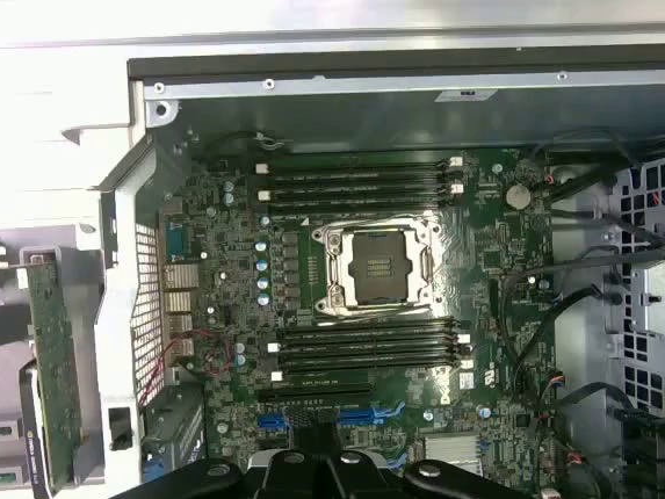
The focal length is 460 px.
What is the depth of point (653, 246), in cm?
32.9
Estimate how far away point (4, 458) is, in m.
0.362
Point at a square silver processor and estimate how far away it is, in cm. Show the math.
Pixel: (382, 260)
Edge pixels: (327, 269), (439, 262)
Size in pixels = √((439 - 327)² + (269 - 262)²) = 112 px
Real size ≈ 8.9 cm
Depth = focal length · real size / size in pixels = 460 · 8.9 / 112 = 36.6 cm
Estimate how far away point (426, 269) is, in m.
0.359
